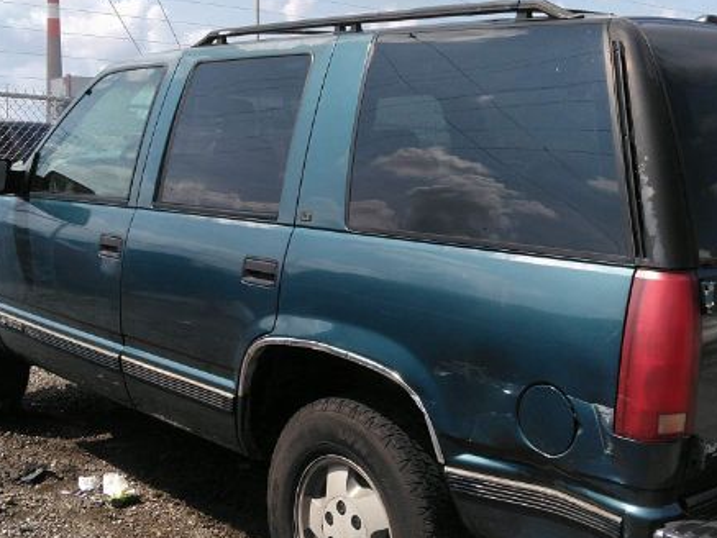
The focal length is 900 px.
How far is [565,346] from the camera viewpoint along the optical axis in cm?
225

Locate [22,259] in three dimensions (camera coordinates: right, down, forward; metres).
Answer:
(-1.64, -0.05, 4.48)

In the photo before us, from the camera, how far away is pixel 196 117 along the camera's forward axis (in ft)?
12.2

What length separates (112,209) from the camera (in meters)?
3.92

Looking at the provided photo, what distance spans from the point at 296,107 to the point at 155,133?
2.92 ft

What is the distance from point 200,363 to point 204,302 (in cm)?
23

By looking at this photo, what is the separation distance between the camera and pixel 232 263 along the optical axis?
10.6 feet

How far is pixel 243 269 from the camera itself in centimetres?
318

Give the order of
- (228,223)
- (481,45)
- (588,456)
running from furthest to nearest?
(228,223)
(481,45)
(588,456)

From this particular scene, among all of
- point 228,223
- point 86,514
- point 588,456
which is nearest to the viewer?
point 588,456

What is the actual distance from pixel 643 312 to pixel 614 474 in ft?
1.35

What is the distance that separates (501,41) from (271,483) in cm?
166

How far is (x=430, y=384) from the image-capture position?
2557 mm

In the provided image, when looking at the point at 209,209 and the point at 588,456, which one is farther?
the point at 209,209

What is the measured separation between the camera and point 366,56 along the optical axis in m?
3.06

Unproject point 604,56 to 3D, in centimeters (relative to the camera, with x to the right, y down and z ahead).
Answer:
(66, -57, 240)

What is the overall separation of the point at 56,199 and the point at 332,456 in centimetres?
212

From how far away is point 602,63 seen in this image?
7.86 ft

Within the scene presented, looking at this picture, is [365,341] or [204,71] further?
[204,71]

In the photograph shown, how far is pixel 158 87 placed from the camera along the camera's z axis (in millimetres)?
3968

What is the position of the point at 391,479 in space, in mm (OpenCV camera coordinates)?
(98, 619, 2671)

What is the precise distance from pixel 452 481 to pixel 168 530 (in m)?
1.82

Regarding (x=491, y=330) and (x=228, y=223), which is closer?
(x=491, y=330)
